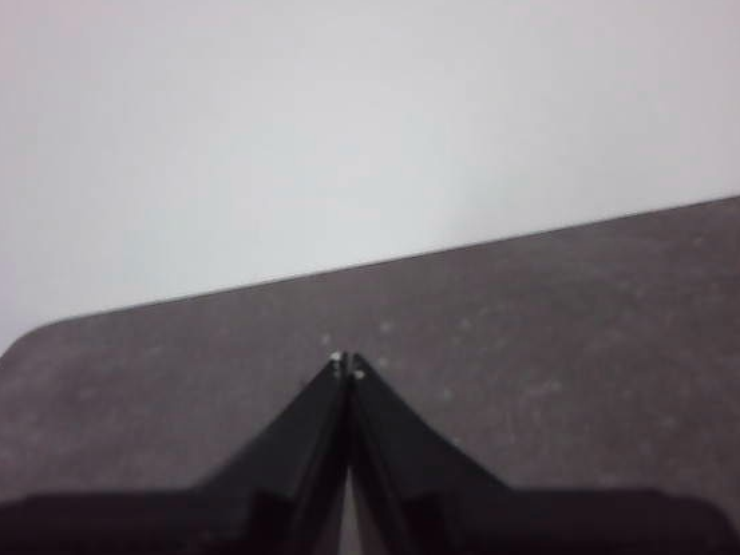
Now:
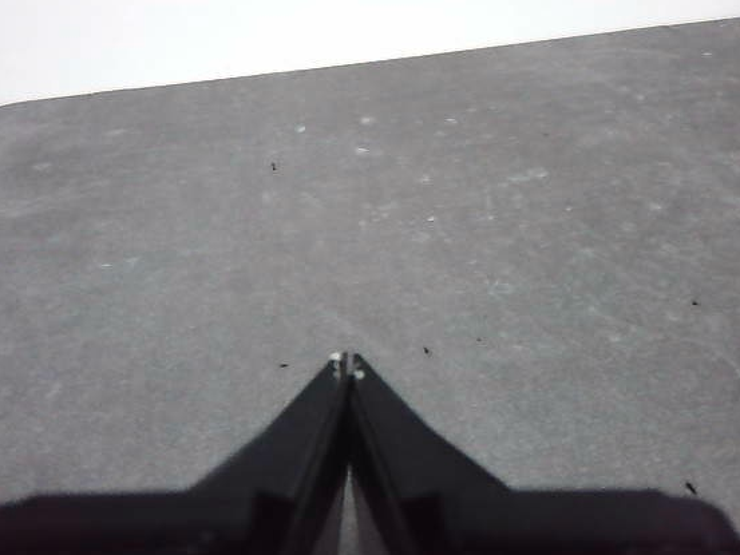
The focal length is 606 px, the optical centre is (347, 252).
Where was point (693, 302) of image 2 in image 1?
hidden
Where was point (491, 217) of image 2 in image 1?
[514, 439]
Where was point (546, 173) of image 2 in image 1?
[561, 385]
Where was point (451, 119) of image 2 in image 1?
[465, 324]
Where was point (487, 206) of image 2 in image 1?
[509, 426]
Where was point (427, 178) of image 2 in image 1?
[448, 394]
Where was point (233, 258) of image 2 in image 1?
hidden
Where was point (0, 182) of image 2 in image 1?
[49, 413]
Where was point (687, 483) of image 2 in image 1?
out of view
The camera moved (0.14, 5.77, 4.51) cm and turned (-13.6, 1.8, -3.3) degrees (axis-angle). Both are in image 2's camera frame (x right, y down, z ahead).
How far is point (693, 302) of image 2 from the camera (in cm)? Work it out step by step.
In image 1: hidden, so can't triangulate
Depth by eye ≈ 32.3 cm
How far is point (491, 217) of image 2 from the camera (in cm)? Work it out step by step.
In image 1: (514, 439)
Lens distortion: small
Without the rotation = (514, 439) rotated by (13.6, -1.8, 3.3) degrees = (480, 297)
Disparity in y = 297 - 217 = 80 px
Pixels from centre = 297 - 252 = 45 px
Depth = (focal length × move down - pixels from centre × move ahead) / disparity = (606 × 5.77 - 45 × 4.51) / 80 = (3496.62 - 202.95) / 80 = 3293.67 / 80 = 41.2 cm
